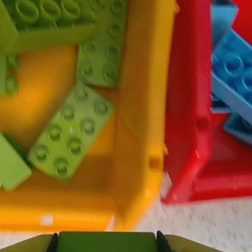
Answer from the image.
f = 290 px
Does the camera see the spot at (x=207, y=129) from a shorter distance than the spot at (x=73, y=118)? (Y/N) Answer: Y
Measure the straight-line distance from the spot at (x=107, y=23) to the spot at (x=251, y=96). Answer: 11.0 centimeters
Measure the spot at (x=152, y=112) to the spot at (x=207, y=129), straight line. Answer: 3.1 centimeters
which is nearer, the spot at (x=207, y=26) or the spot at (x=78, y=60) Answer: the spot at (x=207, y=26)
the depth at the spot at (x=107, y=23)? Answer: 20.4 centimeters
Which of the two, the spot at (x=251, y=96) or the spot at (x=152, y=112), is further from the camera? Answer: the spot at (x=251, y=96)
